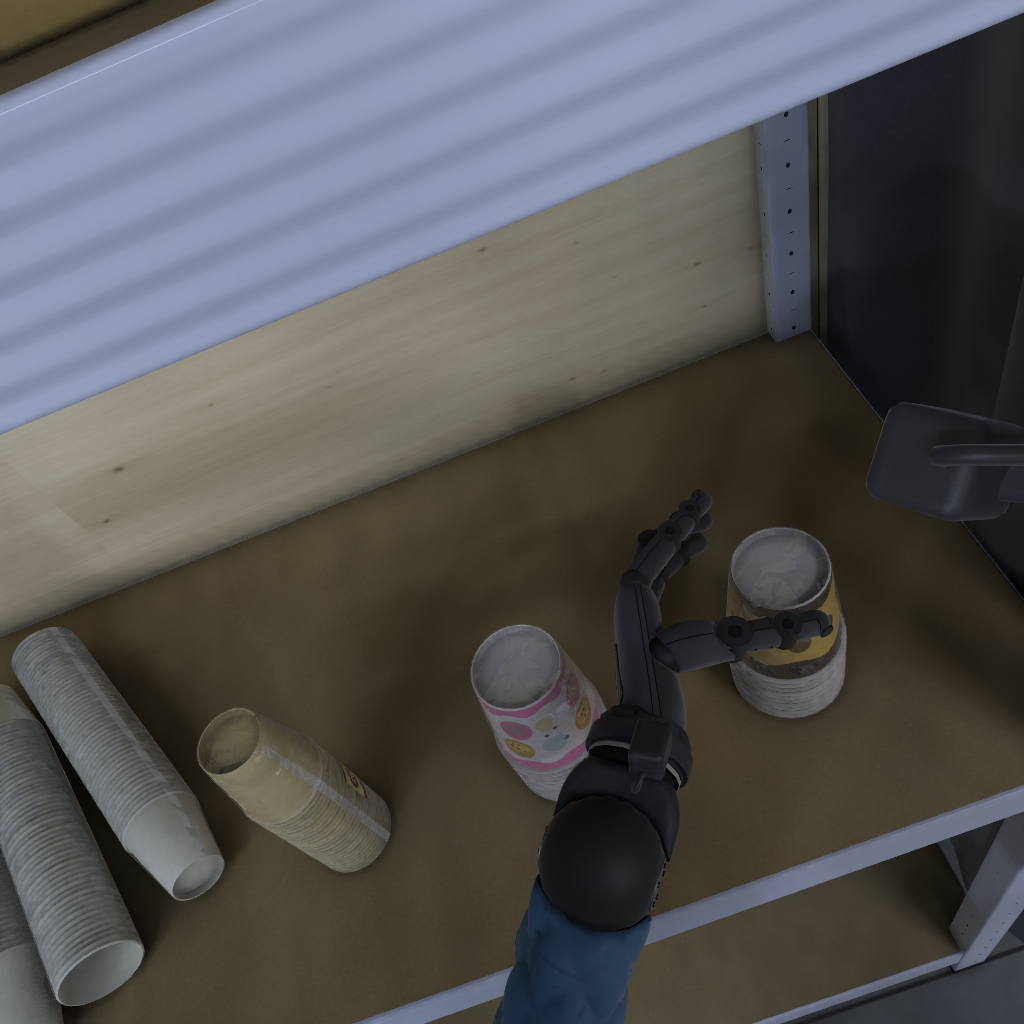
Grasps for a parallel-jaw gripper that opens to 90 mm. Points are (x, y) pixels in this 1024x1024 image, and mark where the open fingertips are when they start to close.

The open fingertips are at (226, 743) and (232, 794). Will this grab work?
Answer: No

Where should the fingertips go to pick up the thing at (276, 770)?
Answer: [[222, 809], [293, 716]]

